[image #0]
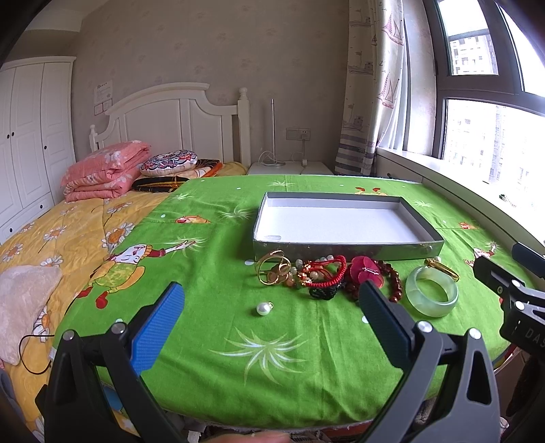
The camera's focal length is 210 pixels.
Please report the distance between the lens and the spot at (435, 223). Measured from the camera, the spot at (435, 223) is 348 millimetres away.
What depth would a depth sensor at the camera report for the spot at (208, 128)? The spot at (208, 128) lies at roughly 1374 millimetres from the camera.
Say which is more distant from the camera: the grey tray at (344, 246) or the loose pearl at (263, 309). Comparing how far the grey tray at (344, 246) and the loose pearl at (263, 309) are from the camera, the farther is the grey tray.
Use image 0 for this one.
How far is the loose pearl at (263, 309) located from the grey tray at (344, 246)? distance from the loose pearl at (263, 309) to the grey tray at (344, 246) is roughly 128 millimetres
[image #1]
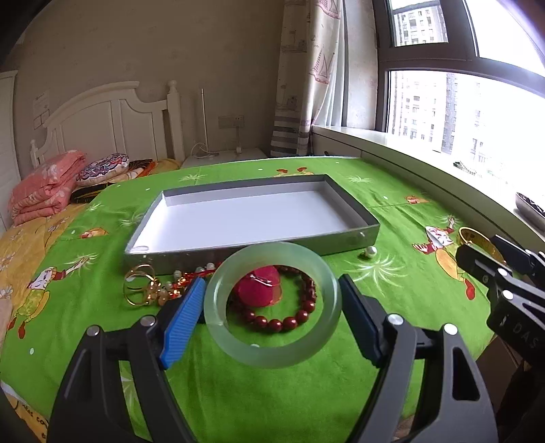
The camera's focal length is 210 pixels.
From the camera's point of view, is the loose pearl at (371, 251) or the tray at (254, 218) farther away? Of the pair the tray at (254, 218) and the loose pearl at (371, 251), the one farther out is the tray.
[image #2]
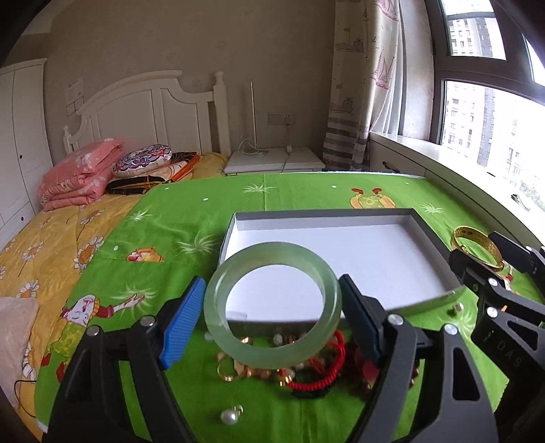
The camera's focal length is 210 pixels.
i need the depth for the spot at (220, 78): Along the camera's viewing axis, the spot at (220, 78) is 1061 millimetres out.
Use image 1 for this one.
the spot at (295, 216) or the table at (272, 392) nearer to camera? Measured from the camera, the closer of the spot at (295, 216) and the table at (272, 392) is the table at (272, 392).
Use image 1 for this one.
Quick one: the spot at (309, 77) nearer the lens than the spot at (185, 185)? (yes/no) No
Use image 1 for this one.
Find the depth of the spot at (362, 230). The estimated depth of the spot at (362, 230) from the camera is 222 millimetres.
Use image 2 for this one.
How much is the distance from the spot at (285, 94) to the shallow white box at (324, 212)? The real-world distance between the spot at (285, 94) and the shallow white box at (324, 212) is approximately 1190 millimetres.
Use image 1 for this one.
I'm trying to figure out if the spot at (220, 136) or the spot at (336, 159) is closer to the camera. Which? Out of the spot at (220, 136) and the spot at (336, 159), closest to the camera is the spot at (336, 159).
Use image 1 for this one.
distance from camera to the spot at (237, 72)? Looking through the camera, the spot at (237, 72) is about 1126 millimetres away.
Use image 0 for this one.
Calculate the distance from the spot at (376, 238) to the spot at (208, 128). The distance of the spot at (376, 238) from the spot at (208, 128) is about 1433 millimetres.
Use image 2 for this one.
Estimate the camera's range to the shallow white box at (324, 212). Looking through the camera, the shallow white box at (324, 212) is about 301 millimetres away.
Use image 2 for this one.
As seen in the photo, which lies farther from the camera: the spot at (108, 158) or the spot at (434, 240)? Measured from the camera, the farther of the spot at (108, 158) and the spot at (434, 240) is the spot at (108, 158).
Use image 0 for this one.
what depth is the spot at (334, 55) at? The distance between the camera and the spot at (334, 55) comes out to 1091 millimetres.
